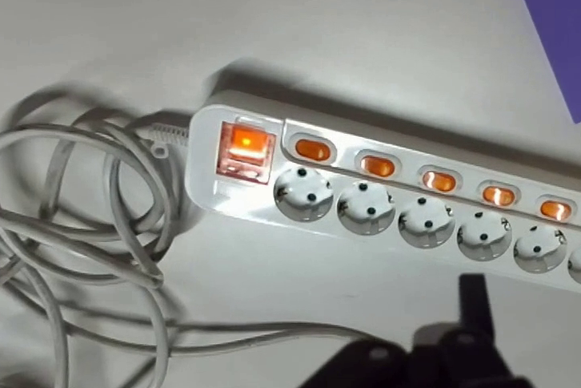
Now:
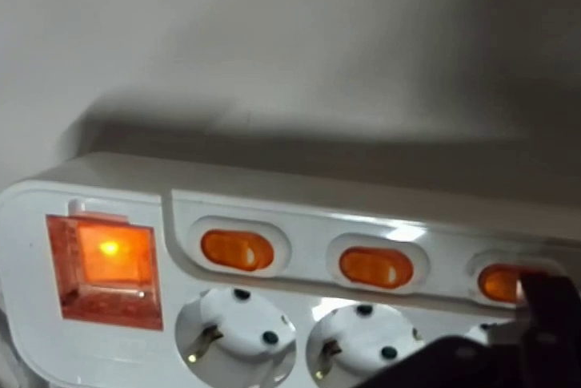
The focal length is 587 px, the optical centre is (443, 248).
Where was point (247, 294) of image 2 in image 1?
[305, 173]
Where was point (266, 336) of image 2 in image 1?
[309, 196]
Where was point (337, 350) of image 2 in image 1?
[345, 207]
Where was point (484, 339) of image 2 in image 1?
[421, 205]
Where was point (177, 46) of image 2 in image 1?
[283, 42]
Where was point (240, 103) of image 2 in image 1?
[310, 76]
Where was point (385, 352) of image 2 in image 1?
[369, 210]
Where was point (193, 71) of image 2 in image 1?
[289, 56]
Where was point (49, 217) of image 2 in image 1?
[223, 123]
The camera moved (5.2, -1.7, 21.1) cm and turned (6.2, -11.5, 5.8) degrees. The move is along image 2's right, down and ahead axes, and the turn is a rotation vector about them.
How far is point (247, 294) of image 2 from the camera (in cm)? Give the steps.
Match in image 1: (305, 173)
Lens distortion: small
Corrected for the turn = (305, 173) rotated by (-6.2, 11.5, -5.8) degrees = (422, 246)
Shift in x = 422 - 247 = 175 px
Pixels from centre = 422 - 443 = -21 px
Depth = (focal length * move right - pixels from centre * move ahead) / shift = (587 * 5.2 - (-21) * 21.1) / 175 = (3052.4 - (-443.1)) / 175 = 3495.5 / 175 = 20.0 cm
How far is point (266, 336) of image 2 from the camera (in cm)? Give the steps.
Match in image 1: (309, 196)
Lens distortion: small
Corrected for the turn = (309, 196) rotated by (-6.2, 11.5, -5.8) degrees = (428, 268)
Shift in x = 428 - 266 = 162 px
Pixels from centre = 428 - 443 = -15 px
Depth = (focal length * move right - pixels from centre * move ahead) / shift = (587 * 5.2 - (-15) * 21.1) / 162 = (3052.4 - (-316.5)) / 162 = 3368.9 / 162 = 20.8 cm
